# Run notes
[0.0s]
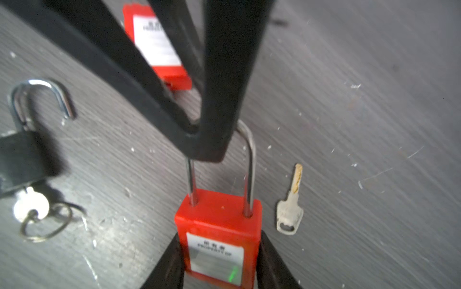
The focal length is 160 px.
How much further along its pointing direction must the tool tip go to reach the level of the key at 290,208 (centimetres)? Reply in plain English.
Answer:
Estimated 3.3 cm.
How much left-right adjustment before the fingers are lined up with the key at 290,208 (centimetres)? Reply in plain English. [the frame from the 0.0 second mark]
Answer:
About 5.7 cm to the right.
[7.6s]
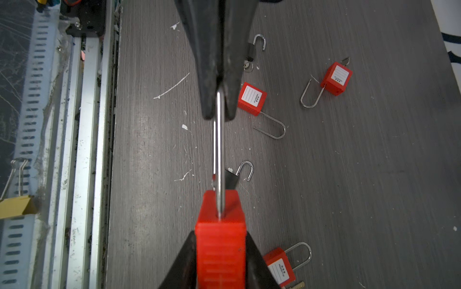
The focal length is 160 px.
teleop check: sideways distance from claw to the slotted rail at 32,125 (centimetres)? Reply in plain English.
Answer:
29.5 cm to the left, approximately.
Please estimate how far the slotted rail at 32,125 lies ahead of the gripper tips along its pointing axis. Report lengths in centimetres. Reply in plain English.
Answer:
Looks like 18.3 cm.
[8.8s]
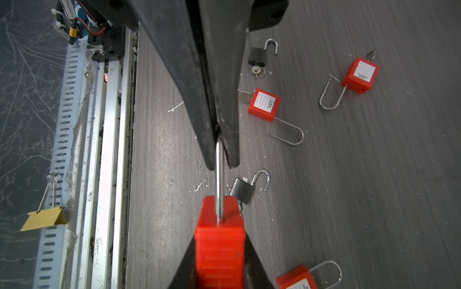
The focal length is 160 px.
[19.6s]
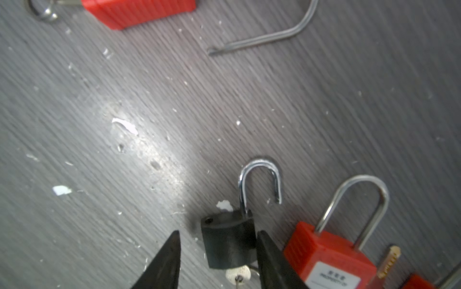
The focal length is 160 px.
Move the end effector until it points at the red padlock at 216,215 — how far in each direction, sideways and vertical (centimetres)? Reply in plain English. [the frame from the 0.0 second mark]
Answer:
Approximately 0.1 cm to the left and 2.5 cm up.
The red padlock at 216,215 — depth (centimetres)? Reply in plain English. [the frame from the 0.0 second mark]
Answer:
Its depth is about 7.7 cm.
